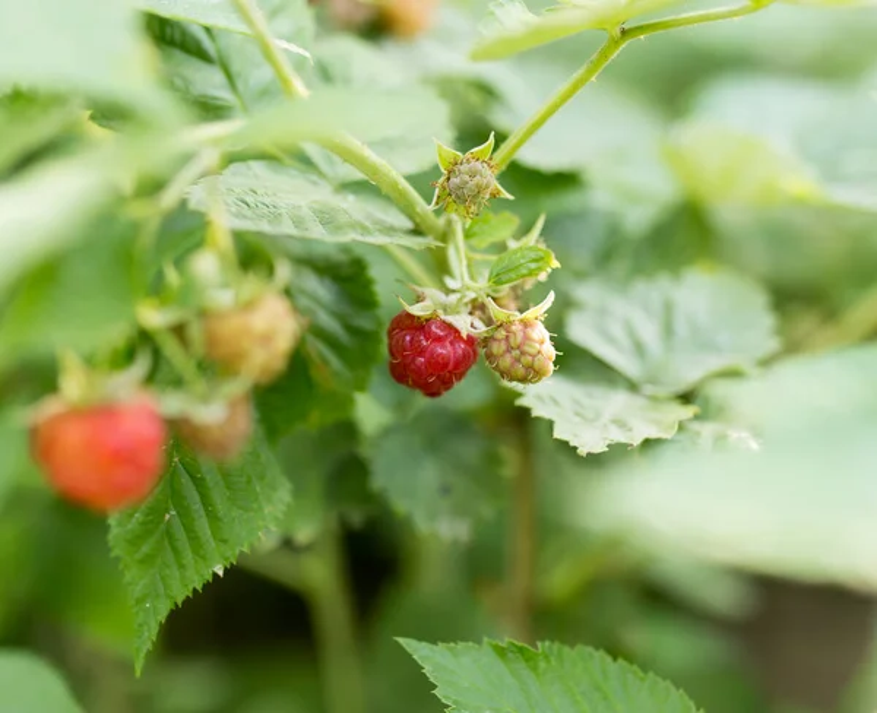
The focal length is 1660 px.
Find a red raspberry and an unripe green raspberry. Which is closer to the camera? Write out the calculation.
Red raspberry: at (103, 452), depth ≈ 24.5 cm
Unripe green raspberry: at (521, 351), depth ≈ 29.3 cm
Compare the depths: 24.5 < 29.3
Closer: red raspberry
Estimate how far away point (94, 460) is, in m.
0.244
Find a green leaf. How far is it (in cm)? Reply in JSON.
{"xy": [303, 208], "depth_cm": 30.8}
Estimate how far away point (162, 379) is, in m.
0.305
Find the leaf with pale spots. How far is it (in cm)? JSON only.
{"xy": [195, 531], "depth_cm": 31.8}
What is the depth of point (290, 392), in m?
0.335
